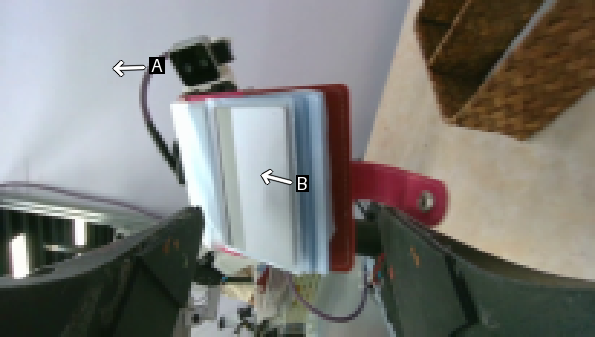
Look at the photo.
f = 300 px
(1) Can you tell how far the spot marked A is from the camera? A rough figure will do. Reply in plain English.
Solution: The spot marked A sits 69 centimetres from the camera.
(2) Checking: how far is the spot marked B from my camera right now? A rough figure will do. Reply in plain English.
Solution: In camera coordinates, the spot marked B has a depth of 16 centimetres.
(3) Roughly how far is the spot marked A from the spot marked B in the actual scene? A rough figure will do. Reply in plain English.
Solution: Measured point to point, the spot marked A and the spot marked B are 71 centimetres apart.
